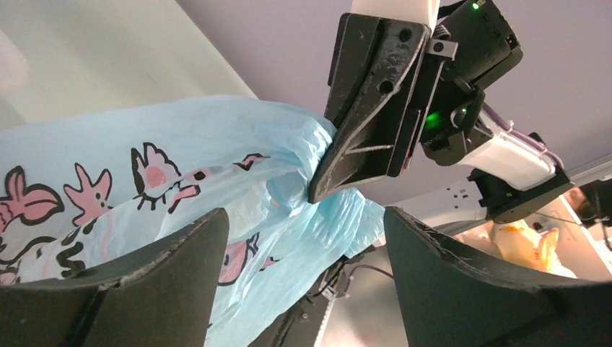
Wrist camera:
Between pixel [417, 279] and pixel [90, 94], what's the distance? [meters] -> 0.542 meters
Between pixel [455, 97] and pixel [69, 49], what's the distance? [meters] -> 0.561 meters
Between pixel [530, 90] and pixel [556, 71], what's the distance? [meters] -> 0.054 meters
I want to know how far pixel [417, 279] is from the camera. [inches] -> 4.1 inches
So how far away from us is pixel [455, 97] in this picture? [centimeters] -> 29.0 centimeters
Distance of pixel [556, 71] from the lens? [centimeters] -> 62.9 centimeters
